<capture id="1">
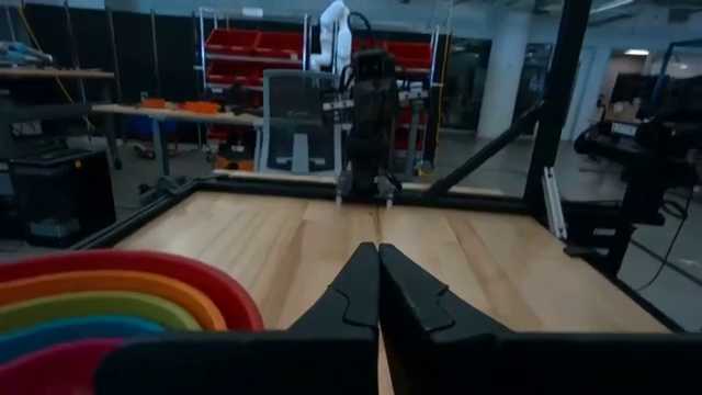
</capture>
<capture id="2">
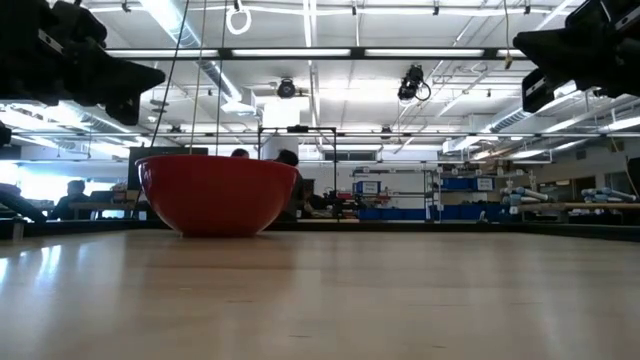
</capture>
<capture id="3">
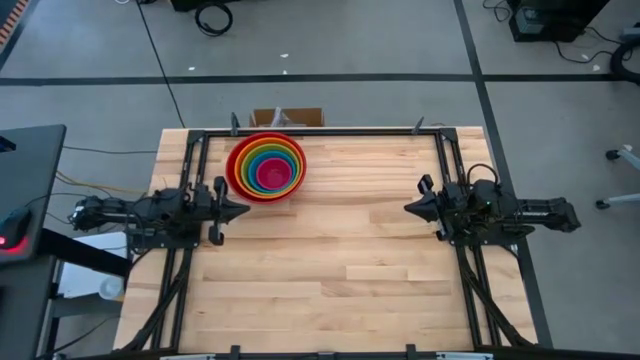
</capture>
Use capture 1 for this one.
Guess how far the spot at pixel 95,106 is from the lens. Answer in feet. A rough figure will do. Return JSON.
{"estimate_ft": 10}
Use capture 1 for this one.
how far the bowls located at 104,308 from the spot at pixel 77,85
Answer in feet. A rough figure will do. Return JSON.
{"estimate_ft": 13}
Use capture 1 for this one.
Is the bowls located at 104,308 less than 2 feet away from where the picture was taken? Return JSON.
{"estimate": true}
